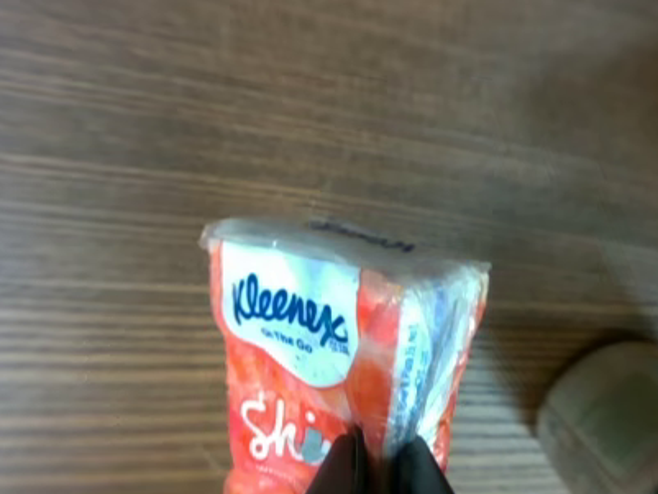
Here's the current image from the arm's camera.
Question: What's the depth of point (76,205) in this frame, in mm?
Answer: 152 millimeters

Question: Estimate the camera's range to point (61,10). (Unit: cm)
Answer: 13.3 centimeters

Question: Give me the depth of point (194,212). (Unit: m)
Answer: 0.157 meters

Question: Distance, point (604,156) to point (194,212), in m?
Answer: 0.129 meters

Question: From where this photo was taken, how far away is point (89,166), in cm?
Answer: 14.9 centimeters

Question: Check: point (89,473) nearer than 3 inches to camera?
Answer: no

